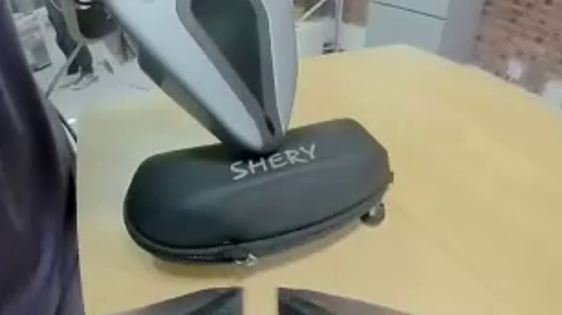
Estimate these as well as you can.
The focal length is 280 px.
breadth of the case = 4.9 centimetres.
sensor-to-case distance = 12.7 centimetres.
